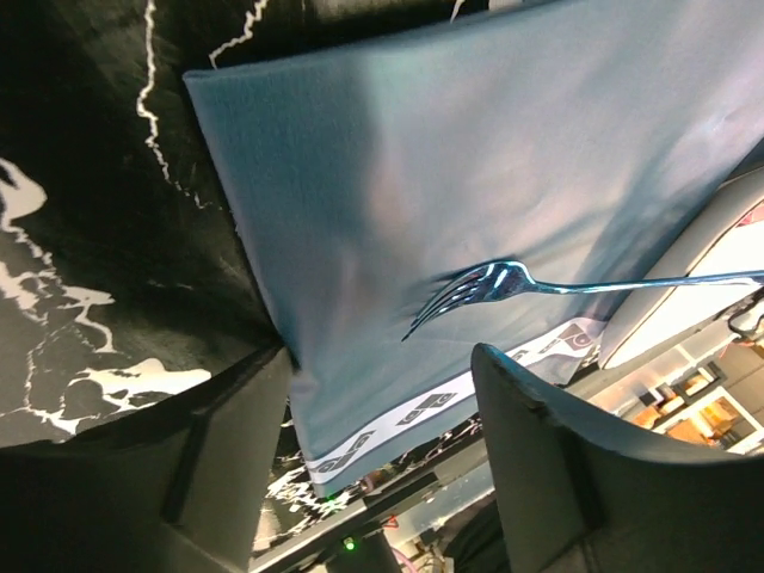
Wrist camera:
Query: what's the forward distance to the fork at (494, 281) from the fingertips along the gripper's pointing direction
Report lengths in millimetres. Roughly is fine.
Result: 37mm in the pointing direction.
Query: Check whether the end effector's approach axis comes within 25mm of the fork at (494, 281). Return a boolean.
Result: false
